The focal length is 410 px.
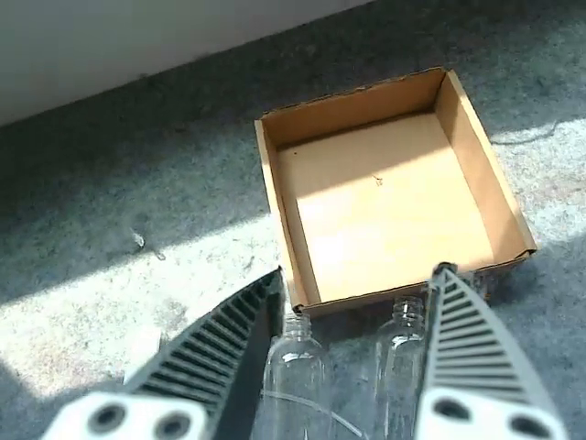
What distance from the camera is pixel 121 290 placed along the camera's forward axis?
0.325 meters

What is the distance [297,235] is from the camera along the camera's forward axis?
32.1 centimetres

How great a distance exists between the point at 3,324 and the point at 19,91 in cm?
21.1

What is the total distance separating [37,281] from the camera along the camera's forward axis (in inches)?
13.30

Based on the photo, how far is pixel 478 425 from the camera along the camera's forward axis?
6.8 cm

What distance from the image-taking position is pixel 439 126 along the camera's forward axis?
0.342 metres

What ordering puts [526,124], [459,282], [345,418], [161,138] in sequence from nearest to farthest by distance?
[459,282] < [345,418] < [526,124] < [161,138]

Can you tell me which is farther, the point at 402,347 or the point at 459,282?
the point at 402,347

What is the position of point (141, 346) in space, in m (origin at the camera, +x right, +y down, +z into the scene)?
(-0.109, 0.092, 0.300)

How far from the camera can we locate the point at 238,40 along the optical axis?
1.338 feet

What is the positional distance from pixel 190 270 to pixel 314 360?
117mm

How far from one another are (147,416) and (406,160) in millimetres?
297

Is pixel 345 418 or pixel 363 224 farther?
pixel 363 224

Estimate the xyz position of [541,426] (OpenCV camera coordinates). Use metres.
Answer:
(0.041, 0.034, 0.068)

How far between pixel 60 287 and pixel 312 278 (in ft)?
0.665

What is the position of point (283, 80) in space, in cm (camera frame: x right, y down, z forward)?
(-0.8, -13.0, 38.7)

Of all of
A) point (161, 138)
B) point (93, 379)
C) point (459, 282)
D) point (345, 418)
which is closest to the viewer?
point (459, 282)

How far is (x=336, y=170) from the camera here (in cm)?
33.9

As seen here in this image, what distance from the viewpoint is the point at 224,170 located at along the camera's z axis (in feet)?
1.168

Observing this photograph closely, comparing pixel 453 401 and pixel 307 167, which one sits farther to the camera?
pixel 307 167

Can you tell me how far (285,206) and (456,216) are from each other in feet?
0.429

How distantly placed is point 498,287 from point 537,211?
0.220 feet

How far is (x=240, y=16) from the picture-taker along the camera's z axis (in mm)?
385
